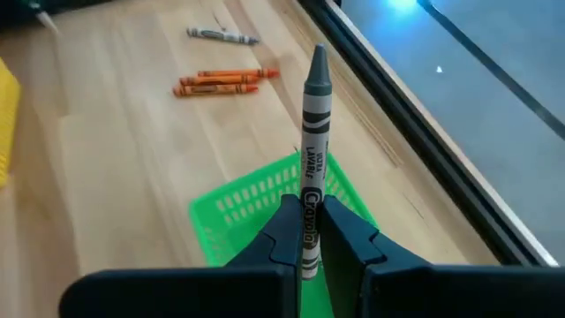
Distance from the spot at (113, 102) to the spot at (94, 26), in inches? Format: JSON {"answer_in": 5}
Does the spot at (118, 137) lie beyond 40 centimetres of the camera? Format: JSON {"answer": false}
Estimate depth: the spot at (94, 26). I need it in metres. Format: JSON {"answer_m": 0.36}
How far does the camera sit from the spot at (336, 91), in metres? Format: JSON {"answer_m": 0.32}
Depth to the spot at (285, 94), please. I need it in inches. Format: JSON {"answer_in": 13}
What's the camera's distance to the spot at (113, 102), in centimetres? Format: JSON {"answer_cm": 31}
